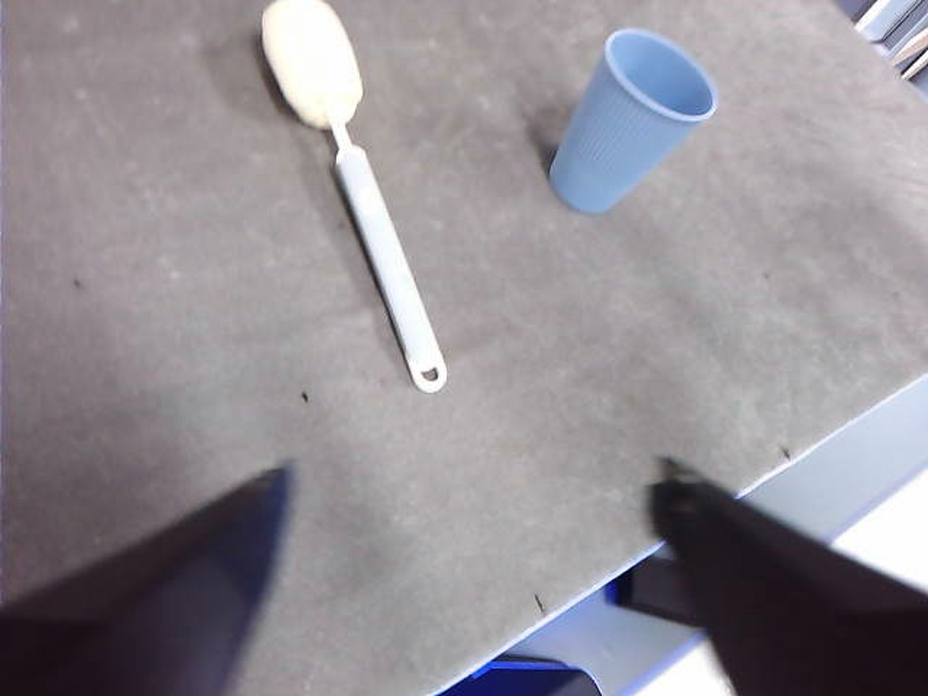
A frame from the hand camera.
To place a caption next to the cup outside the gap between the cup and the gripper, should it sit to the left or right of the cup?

Right

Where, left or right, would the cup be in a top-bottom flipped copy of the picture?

Right

